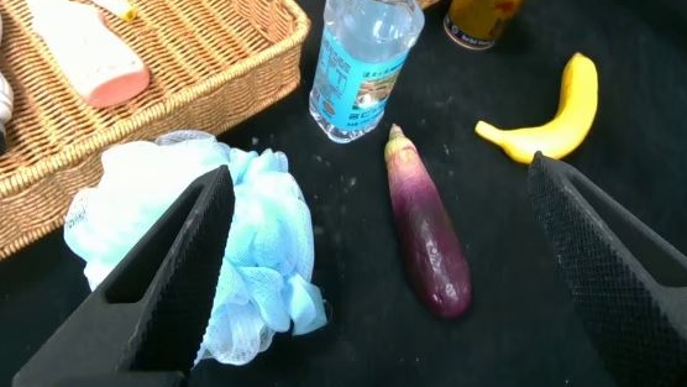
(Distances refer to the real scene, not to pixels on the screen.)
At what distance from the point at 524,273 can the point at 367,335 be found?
0.477 feet

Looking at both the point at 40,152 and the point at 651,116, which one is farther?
the point at 651,116

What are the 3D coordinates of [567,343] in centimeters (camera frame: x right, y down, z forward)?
(17.7, 11.8, 31.2)

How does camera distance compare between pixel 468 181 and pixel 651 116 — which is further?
pixel 651 116

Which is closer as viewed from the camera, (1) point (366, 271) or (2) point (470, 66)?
(1) point (366, 271)

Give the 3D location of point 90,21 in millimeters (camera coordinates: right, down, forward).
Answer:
(-202, -138, 317)

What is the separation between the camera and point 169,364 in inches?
3.39

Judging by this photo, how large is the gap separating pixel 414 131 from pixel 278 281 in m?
0.218

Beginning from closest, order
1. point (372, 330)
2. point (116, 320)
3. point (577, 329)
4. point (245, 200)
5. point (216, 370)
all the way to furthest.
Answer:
point (116, 320), point (245, 200), point (216, 370), point (372, 330), point (577, 329)

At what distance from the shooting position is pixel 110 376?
0.065m

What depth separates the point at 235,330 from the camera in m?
0.203

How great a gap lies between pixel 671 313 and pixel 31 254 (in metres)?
0.340

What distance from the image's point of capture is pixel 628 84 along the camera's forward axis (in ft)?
1.527

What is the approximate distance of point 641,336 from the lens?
76 mm

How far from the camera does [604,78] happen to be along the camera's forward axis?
46.4cm

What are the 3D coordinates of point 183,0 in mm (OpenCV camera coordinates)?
(-155, -187, 383)

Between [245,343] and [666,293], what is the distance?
181 millimetres

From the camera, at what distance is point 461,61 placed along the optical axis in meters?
0.431

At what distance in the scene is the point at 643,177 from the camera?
40.6 cm

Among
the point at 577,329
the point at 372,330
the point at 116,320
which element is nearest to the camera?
the point at 116,320

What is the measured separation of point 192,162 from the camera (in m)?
0.209

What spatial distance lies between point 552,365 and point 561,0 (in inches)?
18.16

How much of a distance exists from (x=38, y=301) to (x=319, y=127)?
0.790 ft
